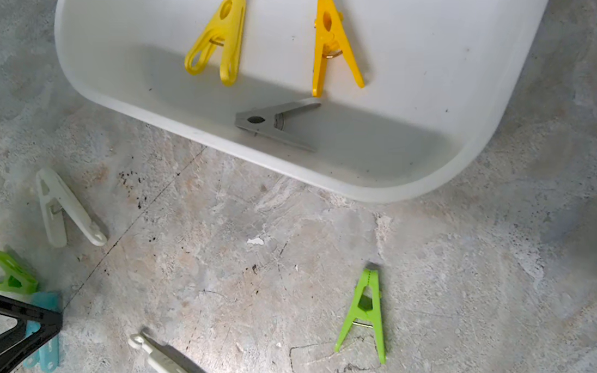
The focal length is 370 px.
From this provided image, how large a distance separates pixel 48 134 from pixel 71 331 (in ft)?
0.485

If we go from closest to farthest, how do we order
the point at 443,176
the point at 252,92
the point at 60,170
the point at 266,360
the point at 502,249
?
the point at 443,176, the point at 502,249, the point at 266,360, the point at 252,92, the point at 60,170

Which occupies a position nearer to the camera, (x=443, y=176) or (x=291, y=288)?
(x=443, y=176)

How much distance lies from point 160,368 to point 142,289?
55 millimetres

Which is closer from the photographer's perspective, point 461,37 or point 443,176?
point 443,176

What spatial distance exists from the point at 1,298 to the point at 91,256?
60 mm

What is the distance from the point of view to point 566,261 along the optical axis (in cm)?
19.9

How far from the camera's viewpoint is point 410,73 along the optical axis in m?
0.227

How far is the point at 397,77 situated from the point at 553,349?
162 millimetres

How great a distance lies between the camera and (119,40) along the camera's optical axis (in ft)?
0.832

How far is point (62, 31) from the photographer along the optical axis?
0.697ft

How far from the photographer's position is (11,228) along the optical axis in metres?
0.288

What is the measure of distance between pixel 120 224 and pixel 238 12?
6.37 inches

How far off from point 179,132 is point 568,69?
20.6cm

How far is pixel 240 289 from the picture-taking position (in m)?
0.237

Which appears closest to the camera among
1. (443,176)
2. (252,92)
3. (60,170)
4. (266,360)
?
(443,176)

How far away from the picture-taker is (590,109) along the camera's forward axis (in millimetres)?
205

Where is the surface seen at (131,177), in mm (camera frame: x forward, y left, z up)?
(266, 124, 6)

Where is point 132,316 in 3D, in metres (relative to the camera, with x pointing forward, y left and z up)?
(0.253, 0.121, -0.088)

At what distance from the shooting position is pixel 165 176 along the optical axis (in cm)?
26.0

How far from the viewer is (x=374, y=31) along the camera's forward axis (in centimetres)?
23.5

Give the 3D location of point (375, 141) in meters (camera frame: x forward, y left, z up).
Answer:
(0.226, -0.045, 0.024)

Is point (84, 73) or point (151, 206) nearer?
point (84, 73)
